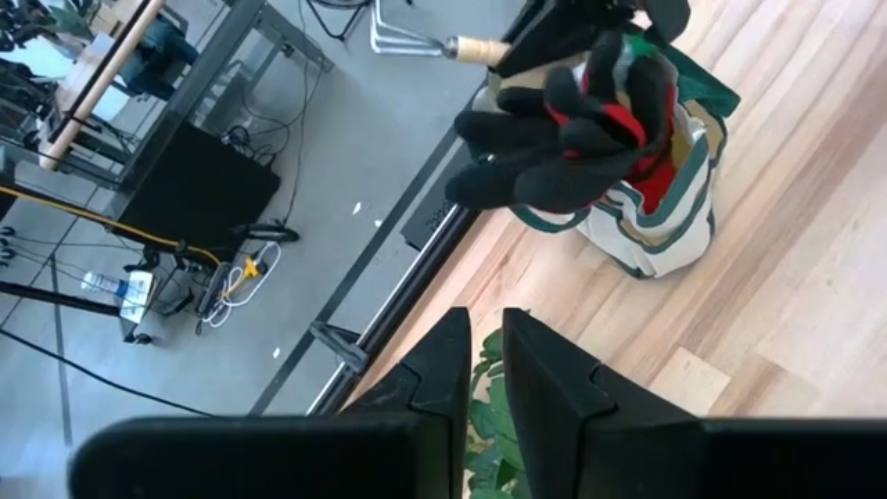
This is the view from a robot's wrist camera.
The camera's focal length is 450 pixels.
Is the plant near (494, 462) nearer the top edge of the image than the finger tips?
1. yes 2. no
2

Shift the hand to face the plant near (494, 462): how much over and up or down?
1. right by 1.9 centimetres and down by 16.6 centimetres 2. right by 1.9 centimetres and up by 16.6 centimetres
1

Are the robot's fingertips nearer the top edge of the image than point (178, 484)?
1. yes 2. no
1

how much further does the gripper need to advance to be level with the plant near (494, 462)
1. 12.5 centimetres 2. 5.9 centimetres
1

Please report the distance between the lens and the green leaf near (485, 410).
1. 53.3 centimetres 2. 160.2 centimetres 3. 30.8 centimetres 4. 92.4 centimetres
3

